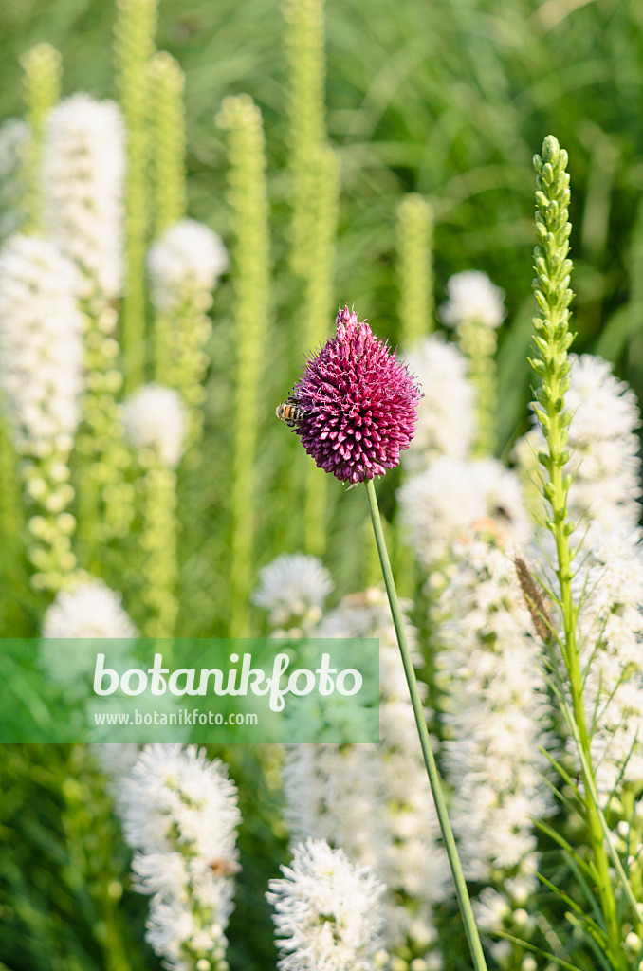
(1) Roughly how long would you say the liatris spike located at (157, 497) is? In centimeters, please.
Solution: Around 9.4 cm.
(2) length the white flowering spike cluster located at (491, 722) please
In centimeters, please.
Solution: Around 9.7 cm.
(3) Measured side to side, is the white flowering spike cluster located at (491, 722) larger than 5.9 cm? Write 1 for yes and 0 for no.
Solution: 0
(4) What width must the gripper clear to close on the purple flower head located at (356, 403)? In centimeters, please.
Solution: Around 2.7 cm.
